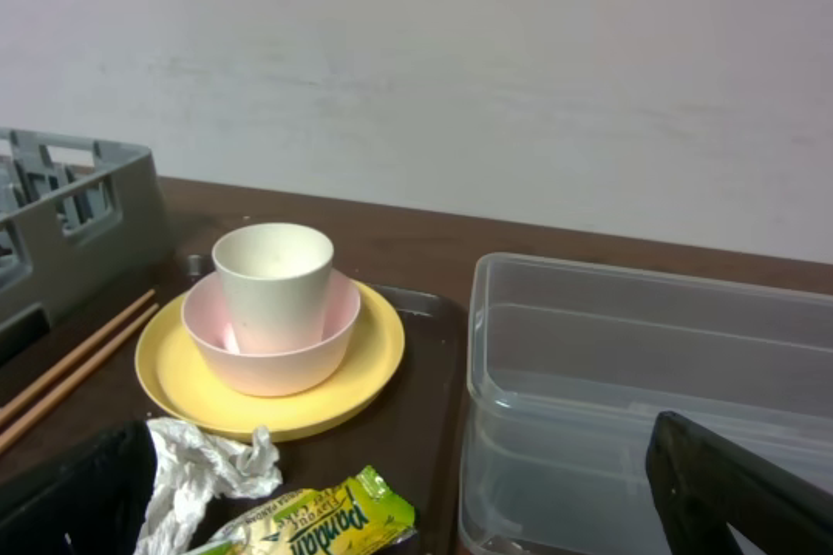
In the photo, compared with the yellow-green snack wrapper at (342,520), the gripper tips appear higher.
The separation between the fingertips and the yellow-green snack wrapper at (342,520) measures 16 centimetres.
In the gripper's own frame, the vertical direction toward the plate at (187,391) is down.
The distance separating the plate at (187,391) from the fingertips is 27 centimetres.
